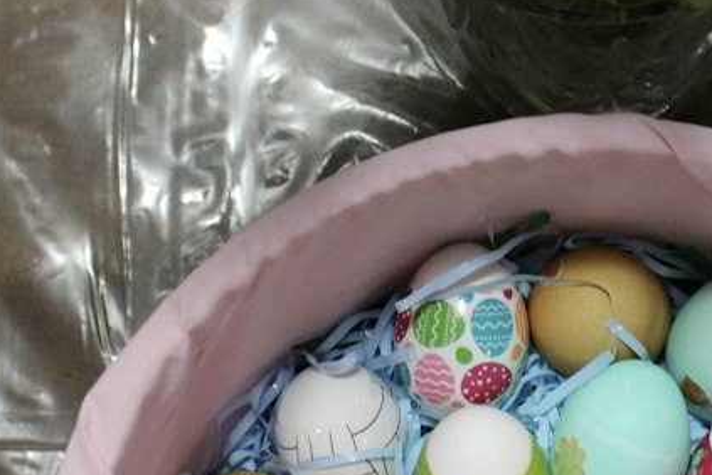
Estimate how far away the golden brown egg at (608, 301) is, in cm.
65.7
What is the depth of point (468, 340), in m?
0.645
